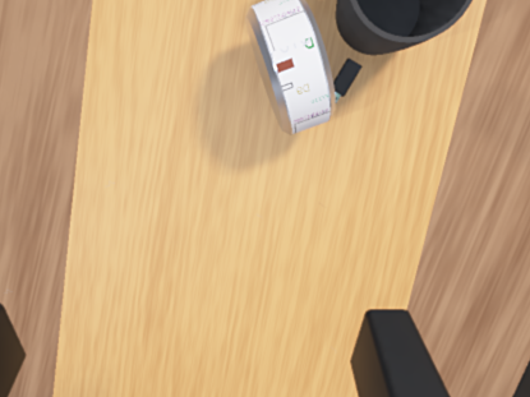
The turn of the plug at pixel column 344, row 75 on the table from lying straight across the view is 60 degrees.
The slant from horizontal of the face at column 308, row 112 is 53 degrees.
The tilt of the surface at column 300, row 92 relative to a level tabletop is 30 degrees.
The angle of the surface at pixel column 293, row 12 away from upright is 56 degrees.
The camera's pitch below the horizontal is 83 degrees.
